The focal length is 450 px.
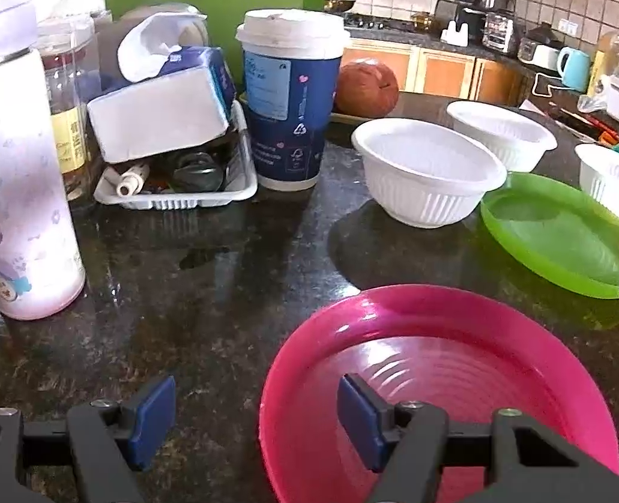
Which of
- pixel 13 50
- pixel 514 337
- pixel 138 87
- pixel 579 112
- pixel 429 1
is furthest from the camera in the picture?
pixel 429 1

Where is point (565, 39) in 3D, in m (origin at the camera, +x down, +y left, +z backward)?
(-1.366, -1.677, -2.295)

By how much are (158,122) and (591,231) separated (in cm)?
43.3

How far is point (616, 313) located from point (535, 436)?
310 mm

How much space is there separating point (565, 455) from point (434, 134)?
37.7cm

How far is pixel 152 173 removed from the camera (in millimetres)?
355

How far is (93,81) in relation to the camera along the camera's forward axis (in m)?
0.321

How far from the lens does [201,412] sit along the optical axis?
0.209 meters

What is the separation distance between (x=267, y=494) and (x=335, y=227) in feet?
0.745

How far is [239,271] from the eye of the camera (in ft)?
0.994

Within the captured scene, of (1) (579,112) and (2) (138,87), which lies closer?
(2) (138,87)

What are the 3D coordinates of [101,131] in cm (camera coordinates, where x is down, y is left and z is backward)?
(-10.0, 16.7, -32.7)

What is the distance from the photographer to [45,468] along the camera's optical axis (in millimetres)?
164

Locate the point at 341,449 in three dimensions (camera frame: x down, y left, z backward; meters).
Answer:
(0.094, -0.017, -0.198)

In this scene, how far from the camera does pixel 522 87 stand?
2598 mm

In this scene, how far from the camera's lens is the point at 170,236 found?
32.9 cm

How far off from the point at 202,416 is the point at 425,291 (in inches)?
5.91

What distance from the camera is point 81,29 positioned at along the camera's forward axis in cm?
28.9

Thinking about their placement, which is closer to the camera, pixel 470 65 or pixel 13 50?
pixel 13 50

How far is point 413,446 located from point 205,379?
16.8cm

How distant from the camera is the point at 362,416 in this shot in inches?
4.13

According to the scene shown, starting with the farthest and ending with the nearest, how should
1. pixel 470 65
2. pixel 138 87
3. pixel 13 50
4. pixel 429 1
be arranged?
1. pixel 429 1
2. pixel 470 65
3. pixel 138 87
4. pixel 13 50

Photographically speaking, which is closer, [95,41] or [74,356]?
[74,356]
